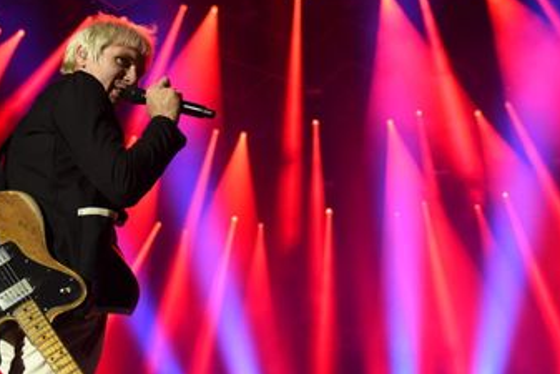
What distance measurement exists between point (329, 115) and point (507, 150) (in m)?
2.41

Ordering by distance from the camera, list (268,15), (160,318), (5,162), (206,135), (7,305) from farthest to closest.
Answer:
(160,318) > (206,135) > (268,15) > (5,162) > (7,305)

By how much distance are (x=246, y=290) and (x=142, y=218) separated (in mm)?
2191

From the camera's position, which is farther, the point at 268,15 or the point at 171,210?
the point at 171,210

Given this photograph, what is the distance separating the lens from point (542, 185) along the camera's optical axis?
41.4 feet

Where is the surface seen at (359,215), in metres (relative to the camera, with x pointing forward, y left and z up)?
(13.06, -1.11, -0.40)

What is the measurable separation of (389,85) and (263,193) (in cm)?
265

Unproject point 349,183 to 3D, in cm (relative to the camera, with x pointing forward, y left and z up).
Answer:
(1251, -93, 5)

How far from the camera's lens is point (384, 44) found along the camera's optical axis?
33.2 feet

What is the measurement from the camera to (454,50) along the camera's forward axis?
10.2 metres

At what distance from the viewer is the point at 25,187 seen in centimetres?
206

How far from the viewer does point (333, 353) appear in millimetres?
14110

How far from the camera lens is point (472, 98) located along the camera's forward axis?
36.3ft

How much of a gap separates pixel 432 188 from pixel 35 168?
35.6 feet

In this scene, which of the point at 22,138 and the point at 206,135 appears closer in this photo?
the point at 22,138

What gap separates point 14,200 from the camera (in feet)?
6.44

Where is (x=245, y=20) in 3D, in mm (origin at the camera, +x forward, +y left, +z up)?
(9691, 375, 1776)

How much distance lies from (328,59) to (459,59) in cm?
145

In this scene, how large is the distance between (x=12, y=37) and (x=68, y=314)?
8.26 m

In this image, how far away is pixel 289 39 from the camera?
9.97 meters

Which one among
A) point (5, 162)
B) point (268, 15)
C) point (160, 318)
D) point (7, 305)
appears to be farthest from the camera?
point (160, 318)

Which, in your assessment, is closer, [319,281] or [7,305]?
[7,305]

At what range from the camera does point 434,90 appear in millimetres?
10895
